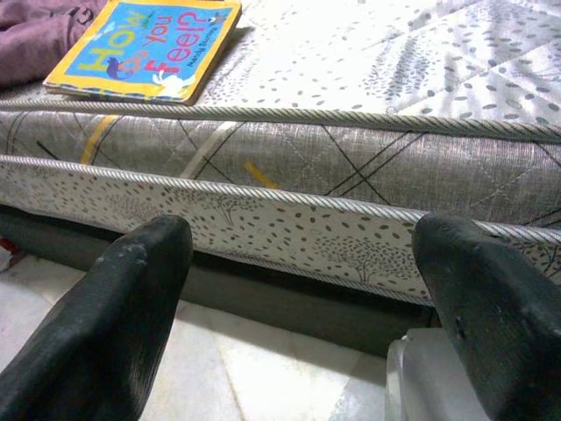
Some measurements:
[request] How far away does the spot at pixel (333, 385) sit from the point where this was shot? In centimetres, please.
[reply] Around 54.6 cm
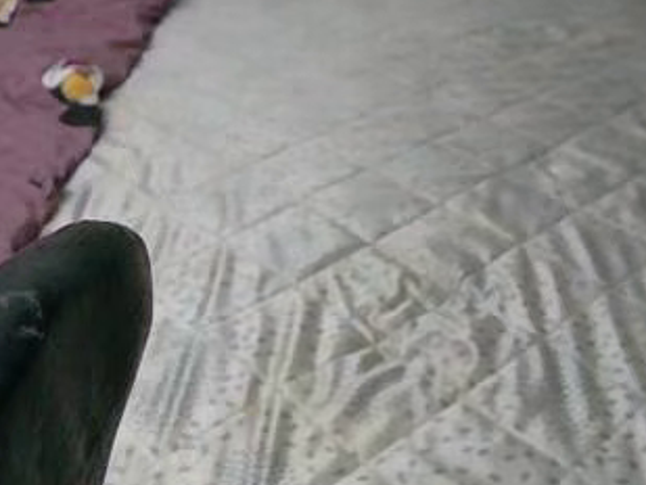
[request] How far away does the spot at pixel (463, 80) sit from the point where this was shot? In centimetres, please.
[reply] Around 105.6 cm
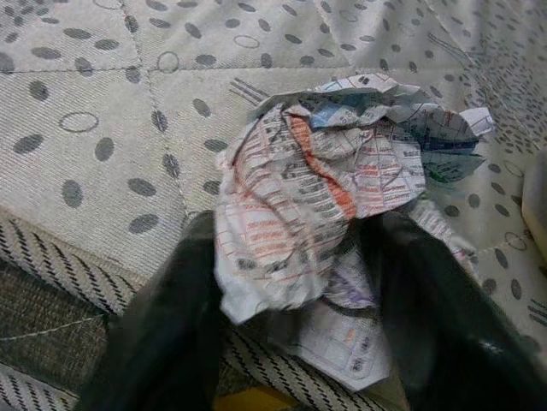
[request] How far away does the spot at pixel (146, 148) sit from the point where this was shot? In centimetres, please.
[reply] Around 10.5 cm
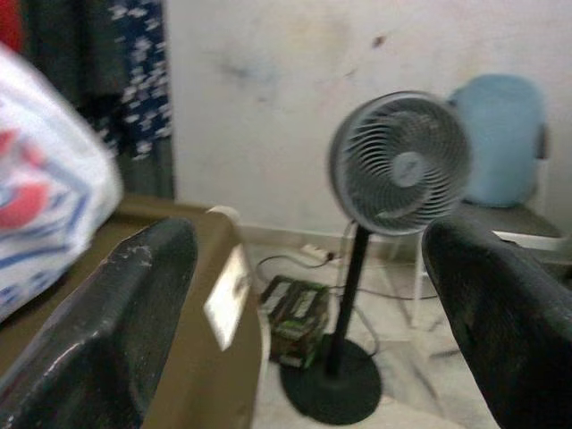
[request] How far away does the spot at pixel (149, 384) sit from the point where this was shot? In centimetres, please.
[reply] Around 7.2 cm
